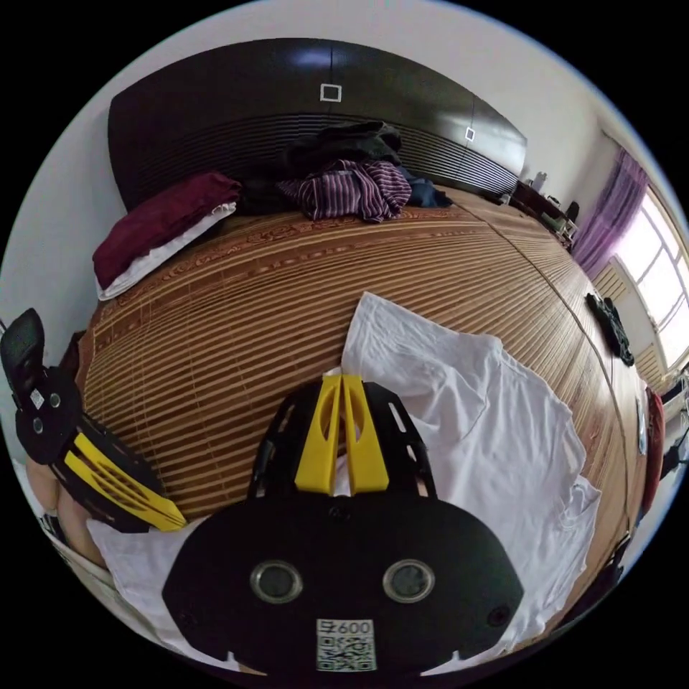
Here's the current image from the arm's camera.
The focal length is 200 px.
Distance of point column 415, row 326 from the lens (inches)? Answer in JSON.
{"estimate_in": 10.9}
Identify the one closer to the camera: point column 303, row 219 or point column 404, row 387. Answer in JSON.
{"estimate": "point column 404, row 387"}
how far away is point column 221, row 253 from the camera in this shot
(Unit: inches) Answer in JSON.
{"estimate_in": 13.2}
